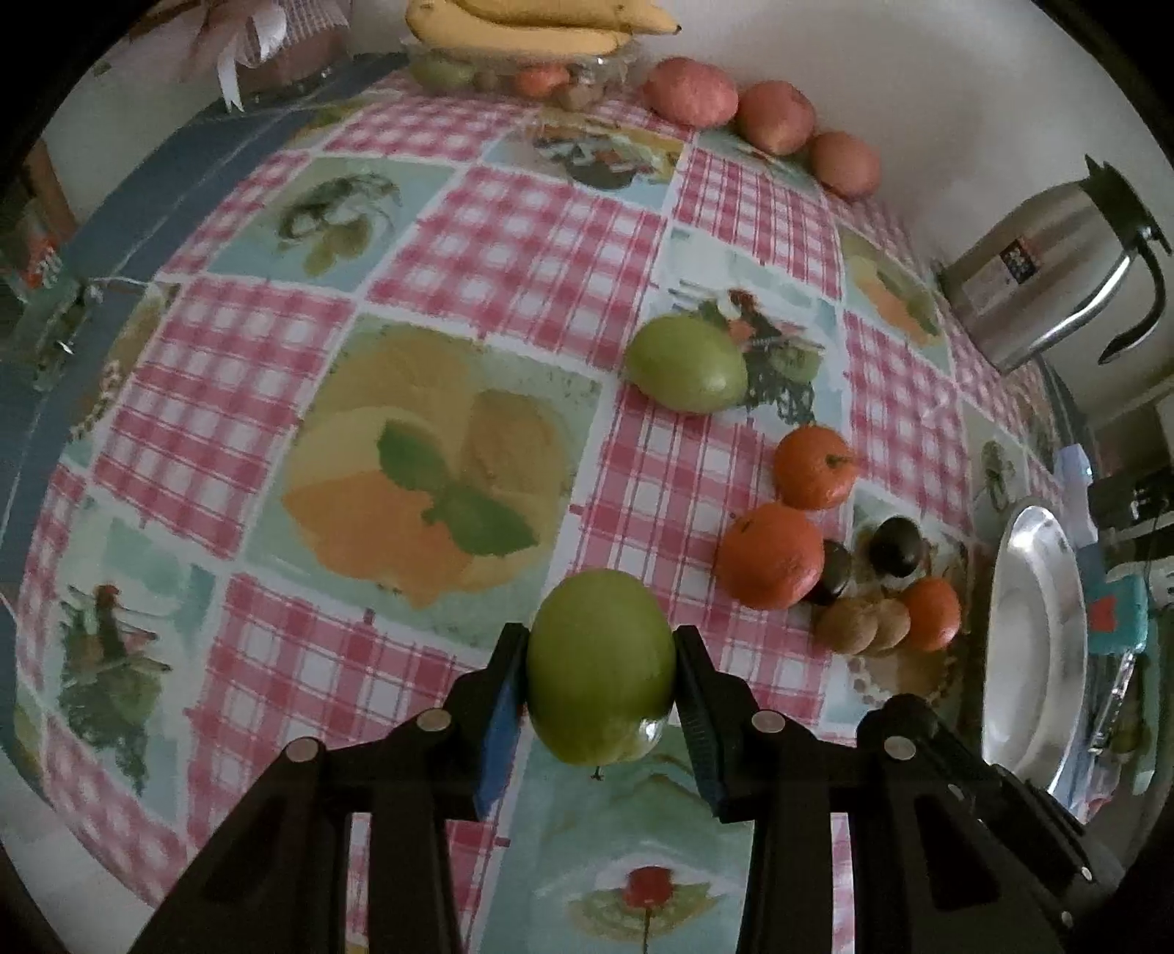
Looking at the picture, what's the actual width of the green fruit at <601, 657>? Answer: 3.7 cm wide.
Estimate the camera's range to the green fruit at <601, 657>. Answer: Maybe 10.1 cm.
